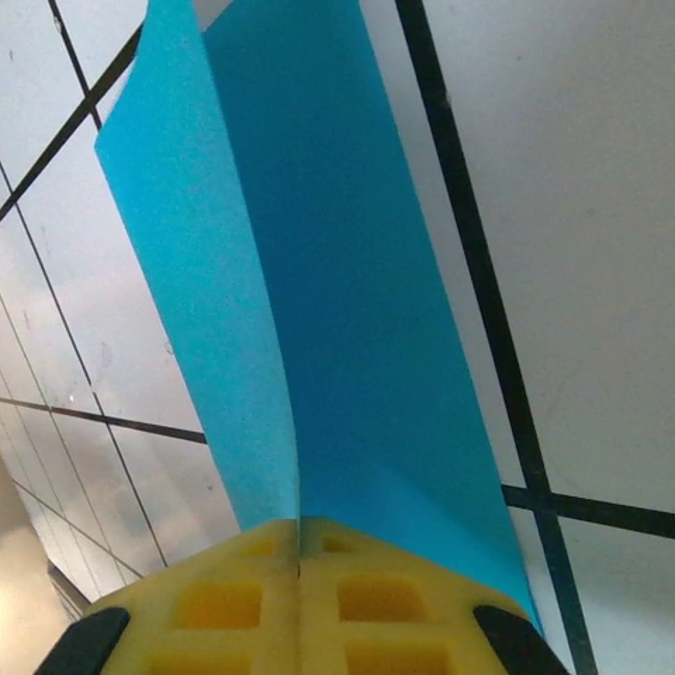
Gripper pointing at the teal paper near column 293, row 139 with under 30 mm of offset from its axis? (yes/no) No.
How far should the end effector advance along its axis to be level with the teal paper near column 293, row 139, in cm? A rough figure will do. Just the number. 2
